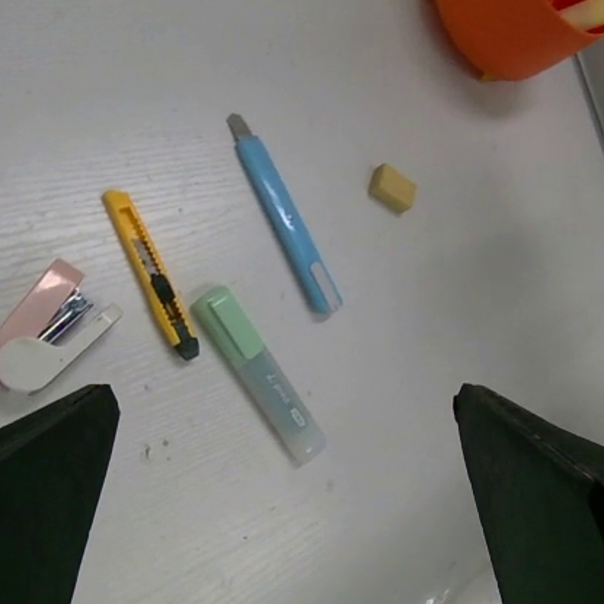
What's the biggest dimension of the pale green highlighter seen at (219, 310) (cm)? Roughly 11.8 cm.
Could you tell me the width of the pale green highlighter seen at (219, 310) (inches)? Roughly 0.9 in.
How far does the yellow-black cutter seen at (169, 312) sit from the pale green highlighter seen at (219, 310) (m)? Roughly 0.027 m.
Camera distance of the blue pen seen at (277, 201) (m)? Roughly 0.362 m.
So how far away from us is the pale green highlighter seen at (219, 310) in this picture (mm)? Roughly 322 mm.
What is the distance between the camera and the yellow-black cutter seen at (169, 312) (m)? Roughly 0.317 m.
